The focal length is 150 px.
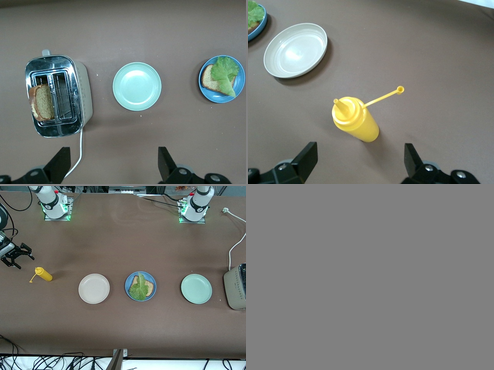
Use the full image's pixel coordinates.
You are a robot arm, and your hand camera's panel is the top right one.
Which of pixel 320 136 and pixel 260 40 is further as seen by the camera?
pixel 260 40

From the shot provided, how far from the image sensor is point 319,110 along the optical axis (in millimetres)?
365

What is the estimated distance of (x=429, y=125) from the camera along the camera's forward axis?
1.009 ft

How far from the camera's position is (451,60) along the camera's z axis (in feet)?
1.18

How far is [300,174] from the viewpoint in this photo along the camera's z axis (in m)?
0.12

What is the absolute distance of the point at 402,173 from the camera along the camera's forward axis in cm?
28.0

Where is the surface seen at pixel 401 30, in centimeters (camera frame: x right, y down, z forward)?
(8.4, -18.0, 42.7)

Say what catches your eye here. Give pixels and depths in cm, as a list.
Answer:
- mustard bottle [355,119]: 18.4 cm

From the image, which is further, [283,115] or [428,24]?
[428,24]

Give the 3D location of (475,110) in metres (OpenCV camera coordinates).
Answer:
(0.213, 0.038, 0.304)

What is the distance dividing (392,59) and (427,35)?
0.12 metres

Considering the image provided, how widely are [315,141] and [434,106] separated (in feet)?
0.91

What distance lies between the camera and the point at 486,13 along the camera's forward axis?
0.40m

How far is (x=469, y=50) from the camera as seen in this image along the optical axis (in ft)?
1.20

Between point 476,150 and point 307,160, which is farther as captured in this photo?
point 476,150

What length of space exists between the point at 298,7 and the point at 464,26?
570 millimetres

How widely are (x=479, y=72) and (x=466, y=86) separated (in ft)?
0.16

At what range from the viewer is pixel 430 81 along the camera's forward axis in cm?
34.8
